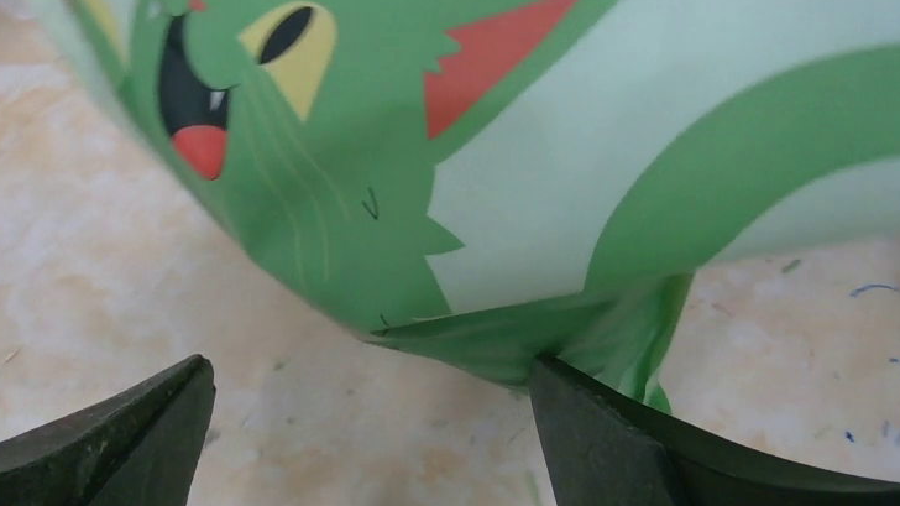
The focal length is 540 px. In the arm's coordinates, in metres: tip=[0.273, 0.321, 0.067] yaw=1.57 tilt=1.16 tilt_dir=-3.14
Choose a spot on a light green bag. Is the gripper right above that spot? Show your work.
Light green bag: pixel (479, 158)
Spot straight below the gripper: (375, 366)
Offset right in the picture ≈ 0.017 m
Offset up in the picture ≈ 0.017 m
Picture right, in the arm's axes = (cos(yaw), sin(yaw)) = (cos(1.57), sin(1.57)) = (0.001, 1.000)
Picture up, in the arm's axes = (-sin(yaw), cos(yaw)) = (-1.000, 0.001)
Move = offset right × picture right + offset up × picture up = 0.017 × (0.001, 1.000) + 0.017 × (-1.000, 0.001) = (-0.017, 0.017) m
New position = tip + move = (0.273, 0.321) + (-0.017, 0.017) = (0.256, 0.338) m
Distance to move = √((-0.017)² + 0.017²) = 0.024 m
Lined up (within 0.02 m)? 0.024 ≥ 0.02, so no
